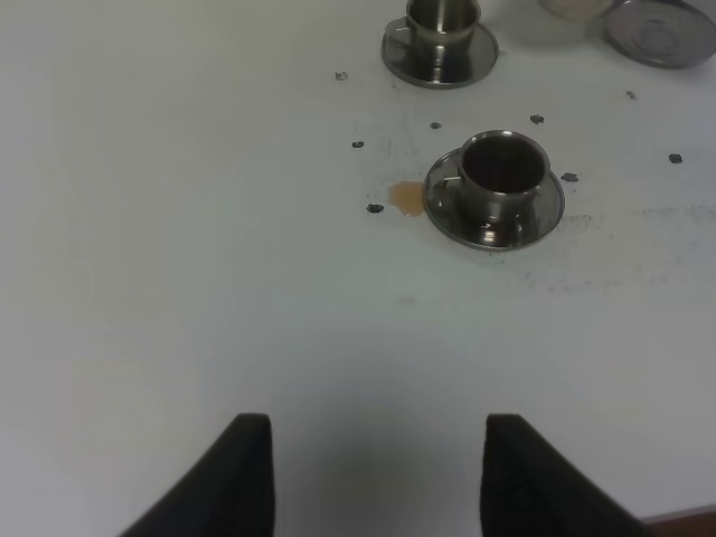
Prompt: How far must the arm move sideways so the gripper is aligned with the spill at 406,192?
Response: 2.8 centimeters to the right

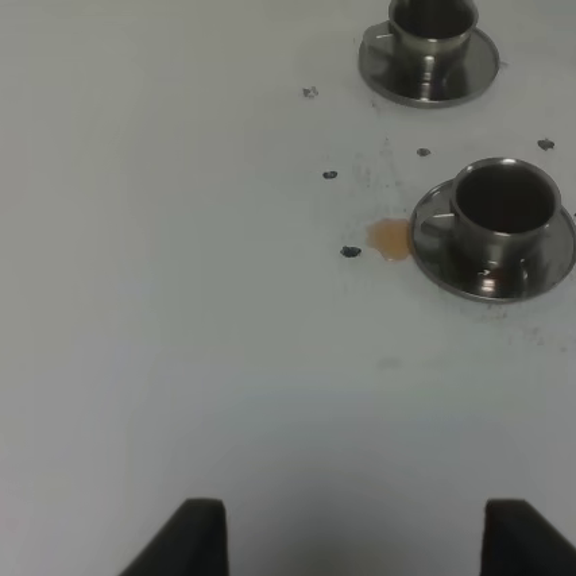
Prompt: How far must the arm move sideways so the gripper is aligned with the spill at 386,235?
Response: 2.6 centimeters to the right

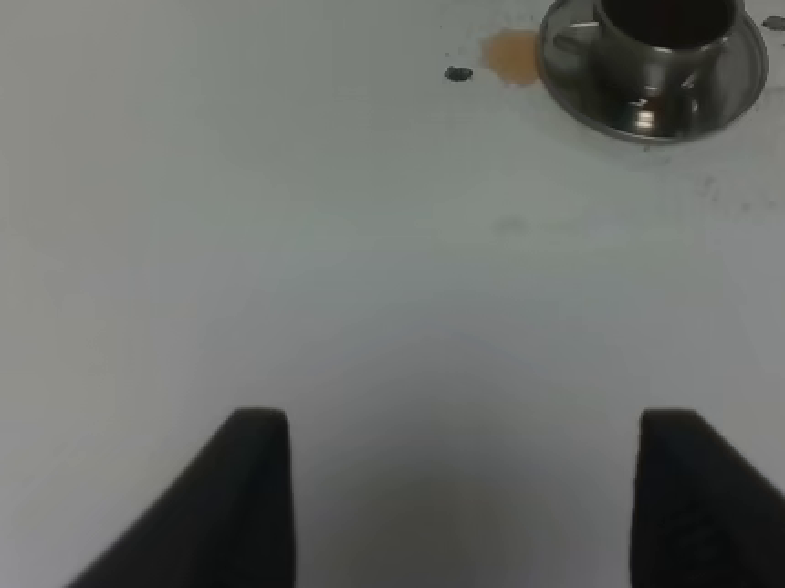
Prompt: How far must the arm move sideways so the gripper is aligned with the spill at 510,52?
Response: 2.8 centimeters to the right

